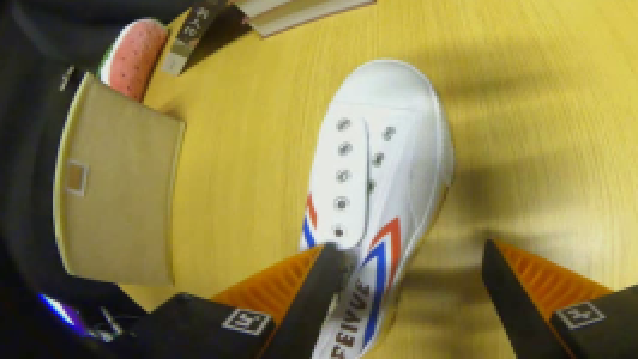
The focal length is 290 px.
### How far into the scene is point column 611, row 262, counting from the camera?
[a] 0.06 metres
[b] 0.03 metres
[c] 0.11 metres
c

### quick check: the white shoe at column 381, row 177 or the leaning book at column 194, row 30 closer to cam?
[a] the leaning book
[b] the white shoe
b

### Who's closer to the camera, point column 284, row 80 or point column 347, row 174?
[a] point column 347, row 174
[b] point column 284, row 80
a

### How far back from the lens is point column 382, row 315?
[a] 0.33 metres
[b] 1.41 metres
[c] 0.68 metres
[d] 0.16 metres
d

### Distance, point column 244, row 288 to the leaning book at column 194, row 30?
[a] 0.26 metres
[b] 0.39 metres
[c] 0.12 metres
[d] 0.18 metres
b

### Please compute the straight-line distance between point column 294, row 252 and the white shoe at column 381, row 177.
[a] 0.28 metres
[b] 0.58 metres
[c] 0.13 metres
c

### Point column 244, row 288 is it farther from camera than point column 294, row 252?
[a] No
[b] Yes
a

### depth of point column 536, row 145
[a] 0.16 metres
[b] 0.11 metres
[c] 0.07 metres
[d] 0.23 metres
a

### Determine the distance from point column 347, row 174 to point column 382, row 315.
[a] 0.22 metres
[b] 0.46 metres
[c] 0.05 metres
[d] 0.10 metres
d

